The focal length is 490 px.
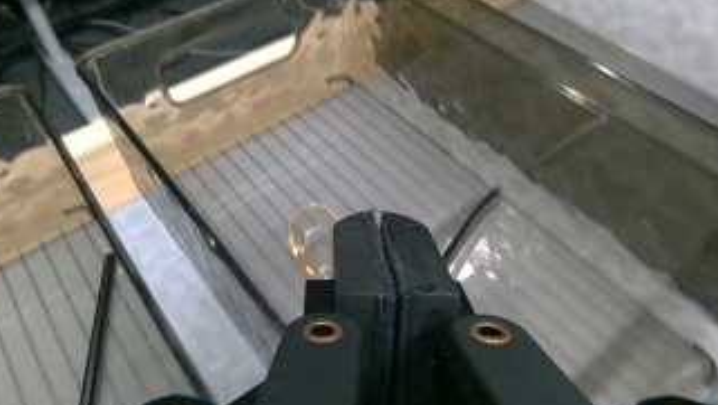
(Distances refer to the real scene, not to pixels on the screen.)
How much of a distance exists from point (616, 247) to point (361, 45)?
0.188 metres

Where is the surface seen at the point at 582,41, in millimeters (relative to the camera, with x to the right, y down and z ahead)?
(159, -115, 359)

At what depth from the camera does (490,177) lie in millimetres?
269

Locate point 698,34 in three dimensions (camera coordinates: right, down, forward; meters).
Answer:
(0.210, -0.103, 0.314)

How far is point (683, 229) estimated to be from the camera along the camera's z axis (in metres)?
0.206

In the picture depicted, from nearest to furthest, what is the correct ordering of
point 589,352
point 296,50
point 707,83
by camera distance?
point 589,352
point 296,50
point 707,83

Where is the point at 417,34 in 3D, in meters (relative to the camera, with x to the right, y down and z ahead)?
(0.031, -0.090, 0.267)

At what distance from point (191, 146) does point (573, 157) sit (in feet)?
0.646

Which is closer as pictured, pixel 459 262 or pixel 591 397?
pixel 591 397

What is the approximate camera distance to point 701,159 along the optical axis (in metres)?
0.188

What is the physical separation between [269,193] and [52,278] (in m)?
0.111

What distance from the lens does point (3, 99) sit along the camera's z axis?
0.625ft

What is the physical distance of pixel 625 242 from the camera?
233 mm

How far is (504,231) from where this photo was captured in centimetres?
24.9

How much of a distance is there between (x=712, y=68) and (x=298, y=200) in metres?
0.272

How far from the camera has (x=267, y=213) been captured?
0.815 ft

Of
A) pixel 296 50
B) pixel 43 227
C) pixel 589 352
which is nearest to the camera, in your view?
pixel 589 352

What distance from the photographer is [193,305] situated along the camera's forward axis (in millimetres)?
214

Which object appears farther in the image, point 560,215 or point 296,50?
point 296,50

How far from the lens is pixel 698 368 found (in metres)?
0.209

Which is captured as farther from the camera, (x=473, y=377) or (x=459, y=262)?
(x=459, y=262)

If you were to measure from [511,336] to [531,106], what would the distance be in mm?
182

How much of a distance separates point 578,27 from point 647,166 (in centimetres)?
20.4
